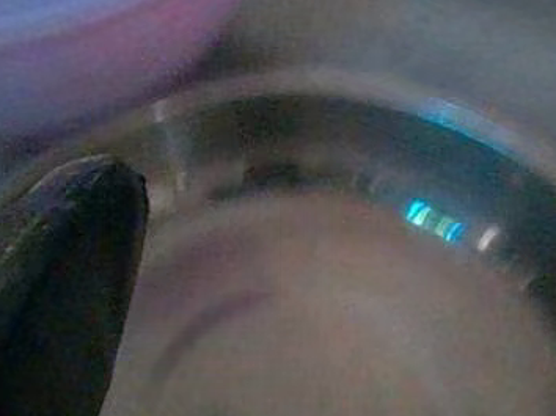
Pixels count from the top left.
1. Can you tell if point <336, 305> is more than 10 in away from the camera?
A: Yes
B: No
B: No
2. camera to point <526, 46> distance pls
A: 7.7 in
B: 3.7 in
A: 7.7 in
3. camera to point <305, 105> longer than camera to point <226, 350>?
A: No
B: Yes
B: Yes
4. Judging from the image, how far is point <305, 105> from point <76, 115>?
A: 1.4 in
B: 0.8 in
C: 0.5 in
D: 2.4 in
D: 2.4 in
